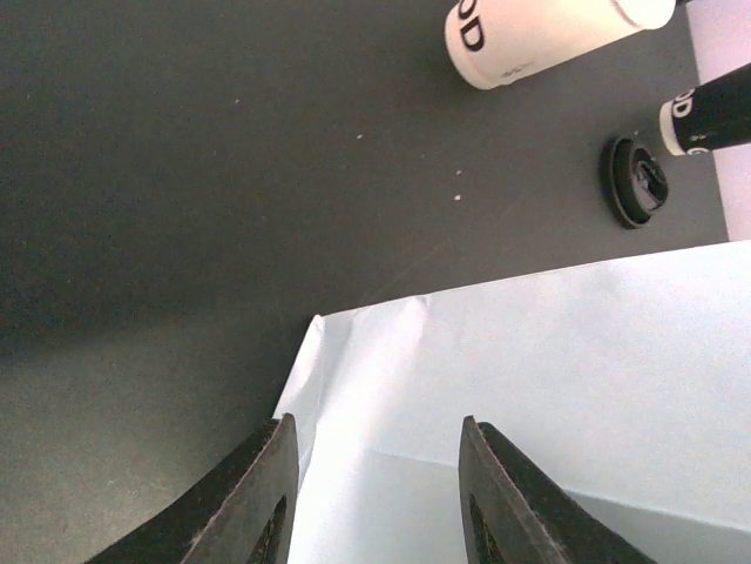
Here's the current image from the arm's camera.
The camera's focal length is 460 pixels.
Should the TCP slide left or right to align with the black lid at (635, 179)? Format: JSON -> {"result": "right"}
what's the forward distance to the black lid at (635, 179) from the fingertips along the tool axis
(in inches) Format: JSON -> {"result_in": 13.5}
